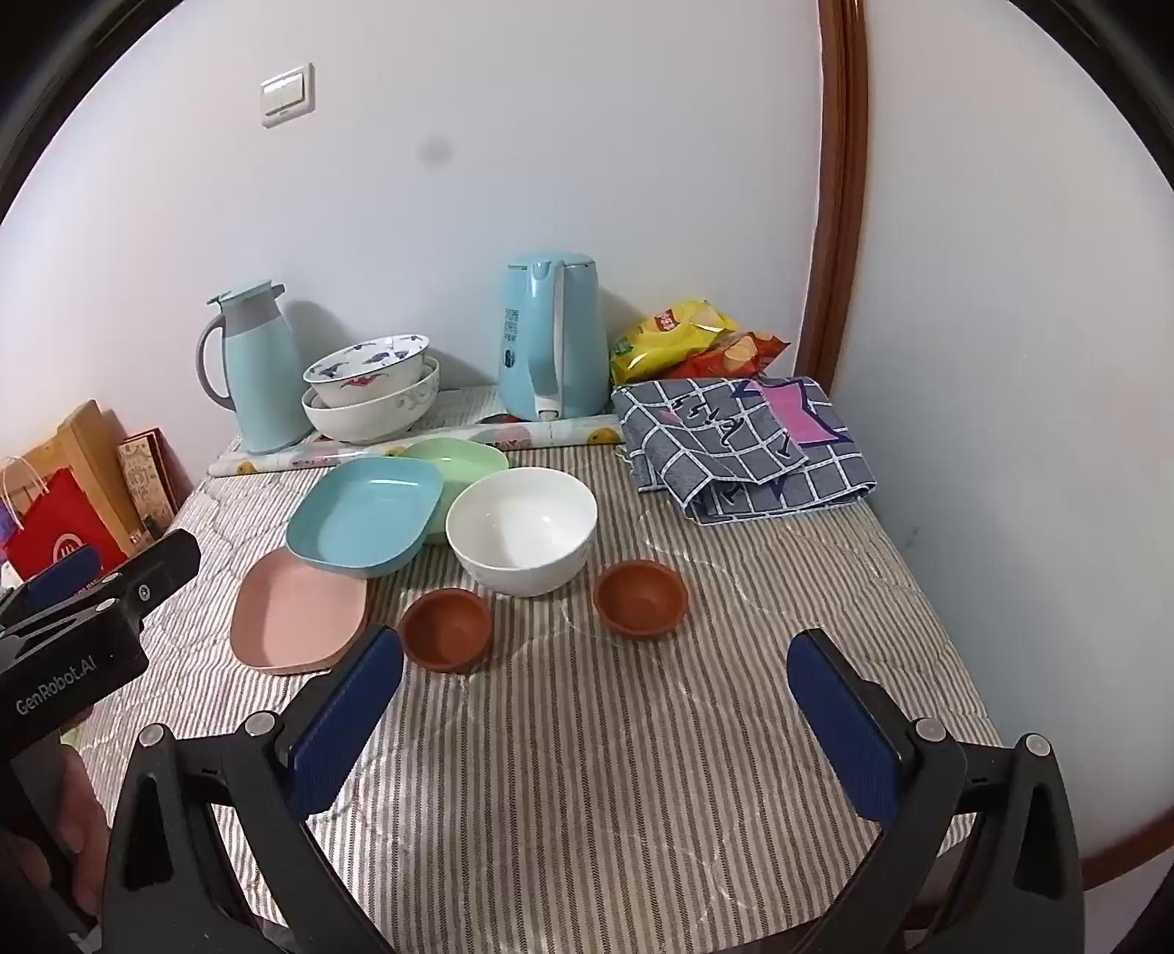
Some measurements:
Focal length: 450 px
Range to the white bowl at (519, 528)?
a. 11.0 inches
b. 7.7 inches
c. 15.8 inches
c
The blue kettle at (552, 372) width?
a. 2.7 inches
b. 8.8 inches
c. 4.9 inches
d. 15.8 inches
c
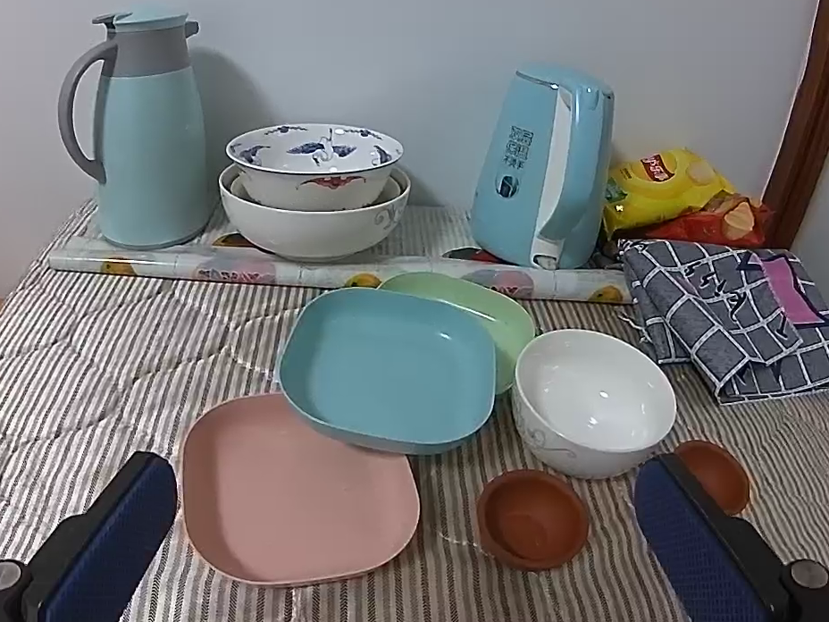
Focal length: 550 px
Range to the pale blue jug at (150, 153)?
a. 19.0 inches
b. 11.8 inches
a
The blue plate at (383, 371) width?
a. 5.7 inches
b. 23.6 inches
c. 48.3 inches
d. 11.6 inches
a
